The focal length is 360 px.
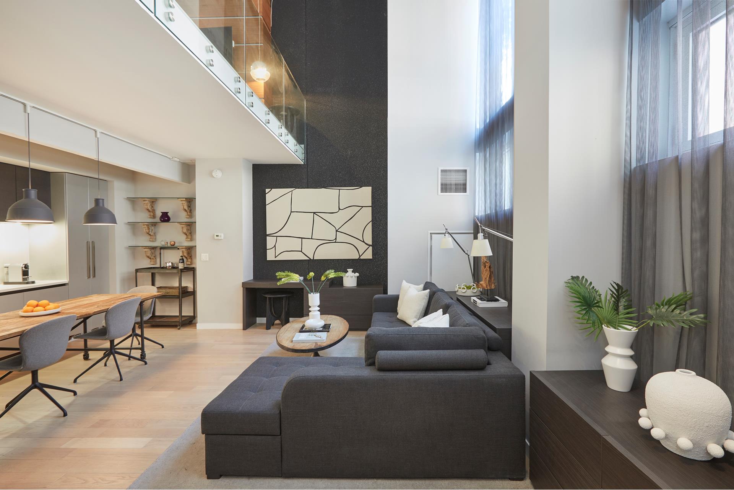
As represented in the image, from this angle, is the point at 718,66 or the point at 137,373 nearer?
the point at 718,66

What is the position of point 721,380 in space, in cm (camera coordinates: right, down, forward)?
(141, 54, 142)

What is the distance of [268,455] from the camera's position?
2.02 metres

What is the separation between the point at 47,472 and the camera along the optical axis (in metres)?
2.16

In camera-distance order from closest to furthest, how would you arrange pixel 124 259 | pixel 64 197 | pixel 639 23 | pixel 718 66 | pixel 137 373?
pixel 718 66 → pixel 639 23 → pixel 137 373 → pixel 64 197 → pixel 124 259

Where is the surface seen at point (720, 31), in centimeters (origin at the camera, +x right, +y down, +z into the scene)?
(149, -89, 151)

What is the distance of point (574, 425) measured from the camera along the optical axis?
153 centimetres

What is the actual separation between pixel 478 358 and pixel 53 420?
3242mm

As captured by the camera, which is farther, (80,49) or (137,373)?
(137,373)

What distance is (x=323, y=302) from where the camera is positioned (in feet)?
17.5

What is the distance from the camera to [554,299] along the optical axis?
6.79 feet

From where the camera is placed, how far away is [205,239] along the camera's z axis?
5621 millimetres

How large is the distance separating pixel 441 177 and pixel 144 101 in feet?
12.7

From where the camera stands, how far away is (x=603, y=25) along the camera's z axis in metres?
2.03

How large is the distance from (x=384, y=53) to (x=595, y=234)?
505cm

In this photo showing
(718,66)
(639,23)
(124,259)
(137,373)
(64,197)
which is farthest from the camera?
(124,259)

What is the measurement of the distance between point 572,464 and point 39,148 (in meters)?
6.17

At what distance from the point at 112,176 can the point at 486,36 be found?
19.6 feet

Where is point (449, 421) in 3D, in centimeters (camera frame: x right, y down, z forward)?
(45, 97, 197)

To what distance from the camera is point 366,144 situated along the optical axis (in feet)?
19.4

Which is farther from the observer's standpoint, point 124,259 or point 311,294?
point 124,259

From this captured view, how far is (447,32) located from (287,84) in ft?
8.21

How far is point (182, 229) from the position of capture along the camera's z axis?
6.09 meters
